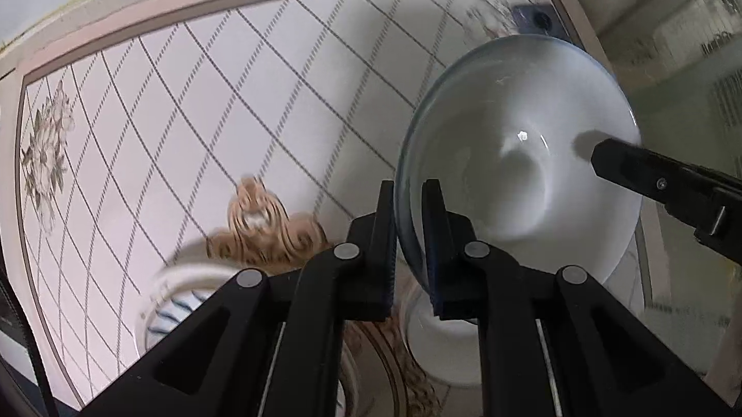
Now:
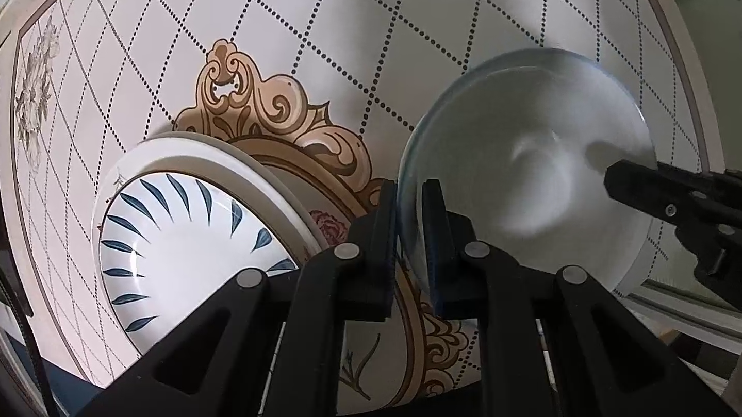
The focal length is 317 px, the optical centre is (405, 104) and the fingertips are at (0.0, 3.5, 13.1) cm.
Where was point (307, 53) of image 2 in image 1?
[325, 200]
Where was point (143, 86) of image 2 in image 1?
[173, 199]
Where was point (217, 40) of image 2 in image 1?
[246, 176]
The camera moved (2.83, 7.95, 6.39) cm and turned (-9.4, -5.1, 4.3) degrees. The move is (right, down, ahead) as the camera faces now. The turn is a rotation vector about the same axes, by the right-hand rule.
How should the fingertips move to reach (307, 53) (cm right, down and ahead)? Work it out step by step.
Same point in image 1: (325, 200)
Lens distortion: too large to triangulate
Estimated depth ≈ 21.2 cm
Right of the camera ≈ -6.8 cm
Down from the camera ≈ -3.6 cm
From the fingertips = (right, down, depth) − fingertips = (-6.8, -3.6, 21.2) − (0.0, 3.5, 13.1) = (-6.8, -7.1, 8.1) cm
Would the fingertips close on that exact spot? no
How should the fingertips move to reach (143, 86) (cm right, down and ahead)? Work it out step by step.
Same point in image 1: (173, 199)
Lens distortion: too large to triangulate
Estimated depth ≈ 19.4 cm
Right of the camera ≈ -21.6 cm
Down from the camera ≈ -1.4 cm
From the fingertips = (right, down, depth) − fingertips = (-21.6, -1.4, 19.4) − (0.0, 3.5, 13.1) = (-21.6, -4.9, 6.3) cm
Would the fingertips close on that exact spot? no
